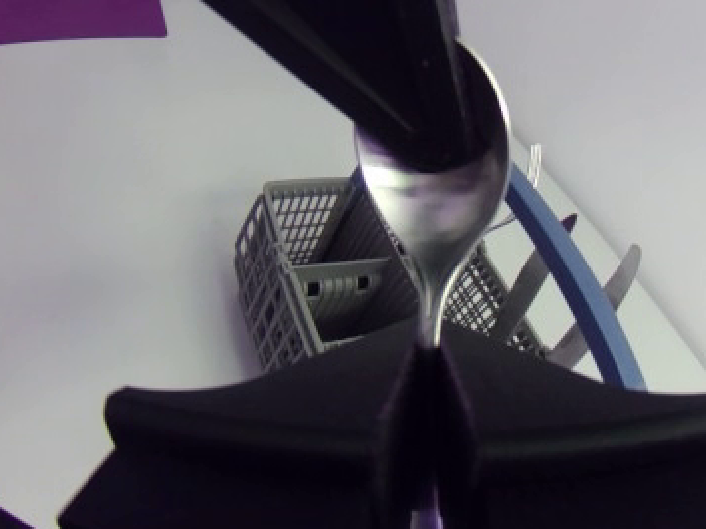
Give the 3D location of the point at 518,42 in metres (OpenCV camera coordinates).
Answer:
(0.293, -0.404, 0.714)

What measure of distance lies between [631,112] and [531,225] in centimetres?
57.2

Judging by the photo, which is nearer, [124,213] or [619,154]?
[124,213]

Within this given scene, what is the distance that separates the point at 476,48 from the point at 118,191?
2.349ft

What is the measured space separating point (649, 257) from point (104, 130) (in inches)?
30.18

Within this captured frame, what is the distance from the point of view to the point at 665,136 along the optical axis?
54.2 cm

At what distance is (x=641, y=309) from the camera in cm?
56.7

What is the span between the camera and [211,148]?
451mm

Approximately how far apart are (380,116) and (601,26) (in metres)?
0.731

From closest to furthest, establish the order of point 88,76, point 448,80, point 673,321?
1. point 448,80
2. point 88,76
3. point 673,321

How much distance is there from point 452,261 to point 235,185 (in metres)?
0.384

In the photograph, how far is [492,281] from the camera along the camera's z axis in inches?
11.87

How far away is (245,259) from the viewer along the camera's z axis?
11.86 inches

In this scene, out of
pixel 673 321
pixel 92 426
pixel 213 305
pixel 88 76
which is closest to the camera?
pixel 92 426

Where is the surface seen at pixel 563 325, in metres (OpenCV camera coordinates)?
(0.240, 0.076, 0.481)

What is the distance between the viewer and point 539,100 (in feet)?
2.322

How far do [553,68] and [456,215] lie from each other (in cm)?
74.5

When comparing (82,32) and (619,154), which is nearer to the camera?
(82,32)

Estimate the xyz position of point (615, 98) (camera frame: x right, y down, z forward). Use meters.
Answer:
(0.412, -0.259, 0.594)

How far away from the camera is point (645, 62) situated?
1.756 feet

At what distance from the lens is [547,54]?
2.203ft

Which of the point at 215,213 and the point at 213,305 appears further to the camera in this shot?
the point at 215,213

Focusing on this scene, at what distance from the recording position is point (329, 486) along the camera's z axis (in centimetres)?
4.3
